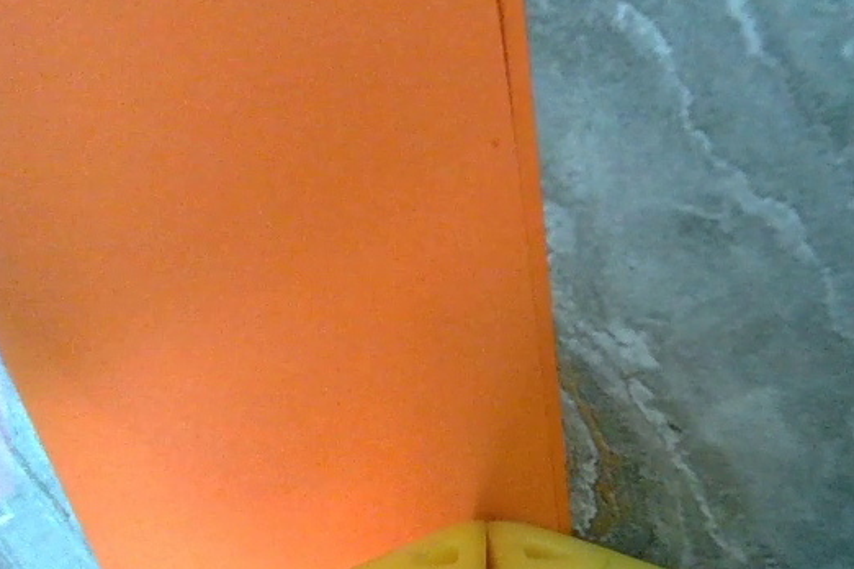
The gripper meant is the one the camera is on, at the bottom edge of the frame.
Would the bright orange paper sheet near column 256, row 246 remain out ahead of the end effector after it moves 4 cm forward? Write 1 for yes and 0 for no. 0
How far sideways must you move the gripper to be aligned with the bright orange paper sheet near column 256, row 246? 3.5 cm left.
need the TCP aimed at the bright orange paper sheet near column 256, row 246, camera frame up or down? Up.
